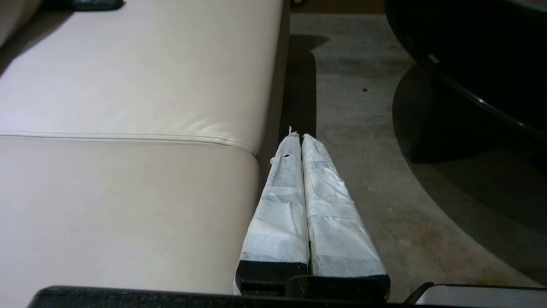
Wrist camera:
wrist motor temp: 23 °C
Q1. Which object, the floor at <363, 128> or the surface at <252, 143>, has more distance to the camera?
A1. The floor at <363, 128>

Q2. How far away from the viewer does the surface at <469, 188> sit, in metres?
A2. Approximately 0.819 m

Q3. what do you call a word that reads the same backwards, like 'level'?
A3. It's called a palindrome.

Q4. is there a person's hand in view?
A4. no

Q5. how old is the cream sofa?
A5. can't tell from a photo

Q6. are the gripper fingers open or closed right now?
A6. They're closed, or very nearly so.

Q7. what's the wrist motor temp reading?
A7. 23 °C

